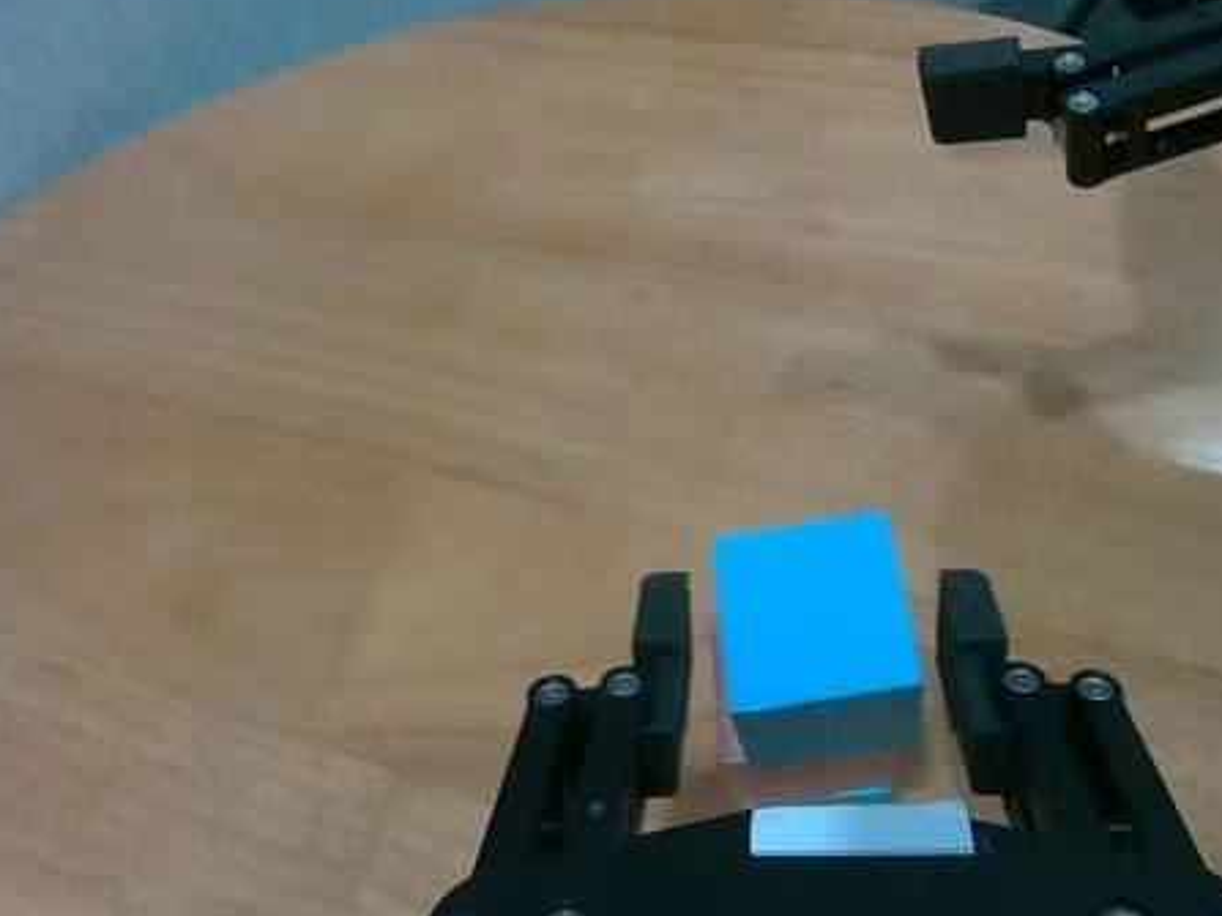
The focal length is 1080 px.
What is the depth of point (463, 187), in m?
0.373
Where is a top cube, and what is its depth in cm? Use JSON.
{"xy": [818, 608], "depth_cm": 16.8}
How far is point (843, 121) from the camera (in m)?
0.370
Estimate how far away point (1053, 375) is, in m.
0.296
